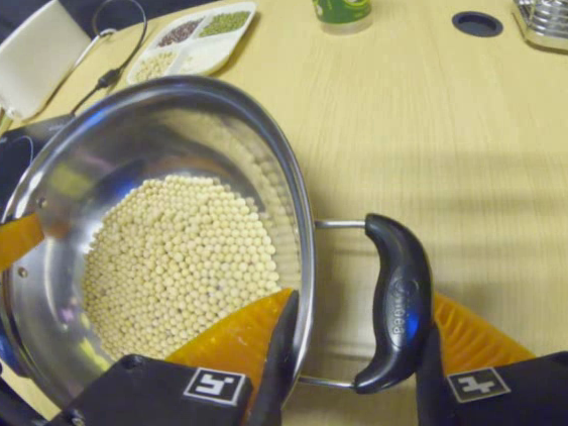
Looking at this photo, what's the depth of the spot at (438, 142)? 8.2 in
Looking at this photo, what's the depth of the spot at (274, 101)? 10.9 in
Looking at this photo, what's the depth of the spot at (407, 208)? 7.8 in
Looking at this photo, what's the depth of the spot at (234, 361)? 3.7 in
